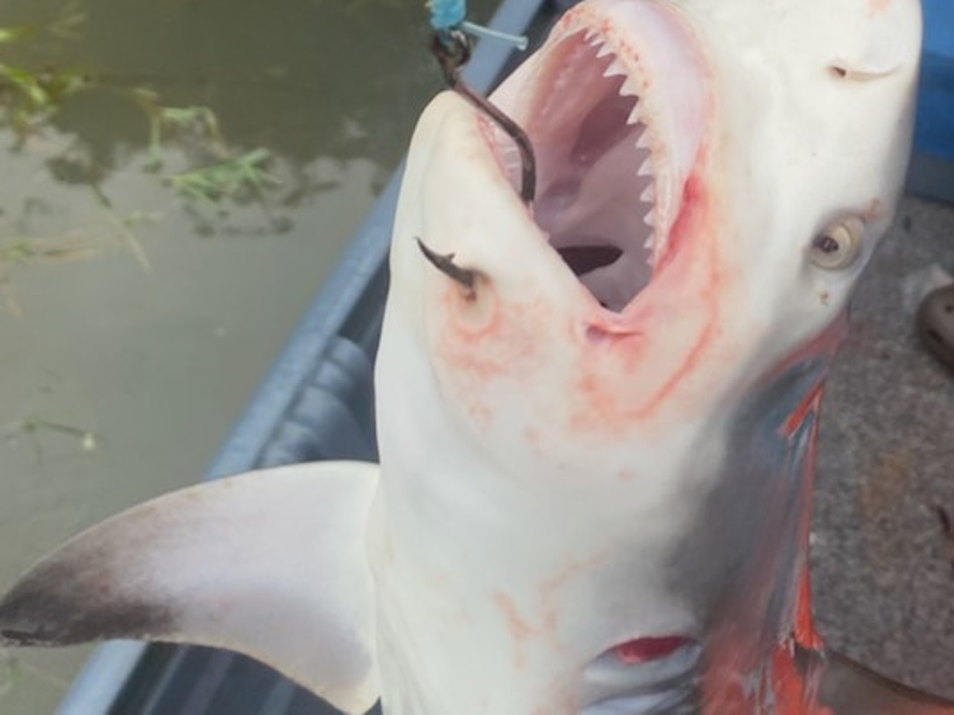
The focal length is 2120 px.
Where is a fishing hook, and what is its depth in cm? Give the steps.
Position in the image: (456, 82)
Opposite edges: (437, 31), (532, 203)
Span in the image = √((532 − 437)² + (203 − 31)²) = 196 px
Actual span ≈ 10.2 cm
Depth = focal length × actual span ÷ span in the image = 2120 × 10.2 ÷ 196 = 110.3 cm
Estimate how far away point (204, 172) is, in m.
2.060
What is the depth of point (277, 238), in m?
2.046
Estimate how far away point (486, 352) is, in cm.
102.2
